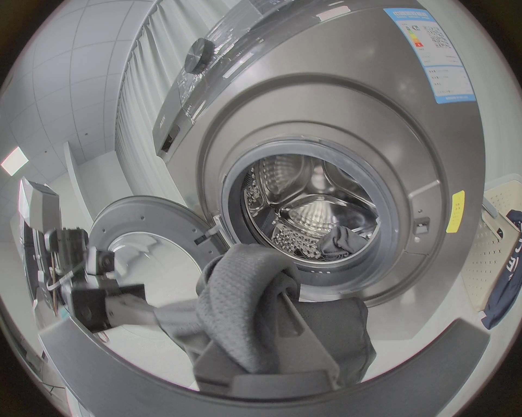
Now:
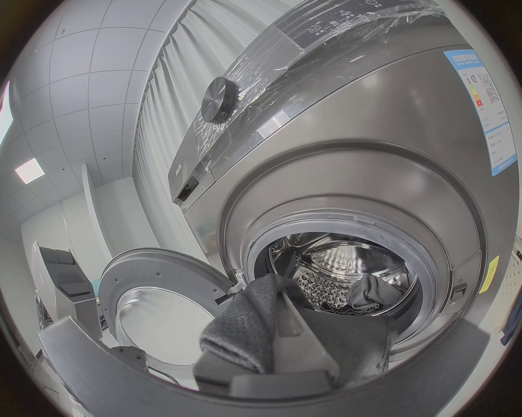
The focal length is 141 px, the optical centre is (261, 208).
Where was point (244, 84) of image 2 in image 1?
[219, 42]
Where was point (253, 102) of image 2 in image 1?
[224, 54]
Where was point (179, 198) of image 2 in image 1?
[163, 149]
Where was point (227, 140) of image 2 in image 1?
[204, 86]
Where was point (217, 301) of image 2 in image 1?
[196, 242]
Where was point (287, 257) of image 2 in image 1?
[265, 212]
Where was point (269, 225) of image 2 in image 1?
[237, 156]
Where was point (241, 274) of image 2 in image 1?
[218, 216]
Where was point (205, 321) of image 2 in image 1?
[187, 263]
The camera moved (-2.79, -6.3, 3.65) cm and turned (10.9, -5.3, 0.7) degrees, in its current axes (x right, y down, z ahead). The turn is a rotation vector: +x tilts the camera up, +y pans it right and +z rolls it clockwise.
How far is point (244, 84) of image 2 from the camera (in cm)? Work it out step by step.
Same point in image 1: (219, 42)
Lens distortion: too large to triangulate
Depth by eye ≈ 12.4 cm
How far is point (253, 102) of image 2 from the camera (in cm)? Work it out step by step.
Same point in image 1: (224, 54)
Lens distortion: too large to triangulate
Depth by eye ≈ 12.3 cm
